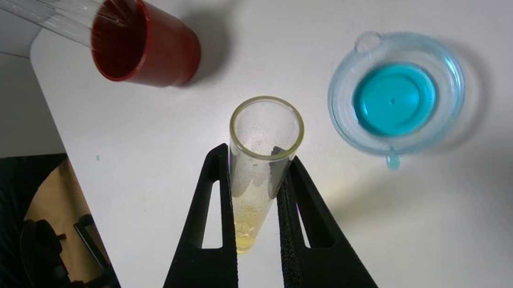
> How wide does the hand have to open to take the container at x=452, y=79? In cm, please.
10.2 cm
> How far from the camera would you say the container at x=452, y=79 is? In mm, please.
234 mm
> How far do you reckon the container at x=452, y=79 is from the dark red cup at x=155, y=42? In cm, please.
24.9 cm
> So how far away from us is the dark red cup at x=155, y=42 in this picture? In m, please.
0.272 m
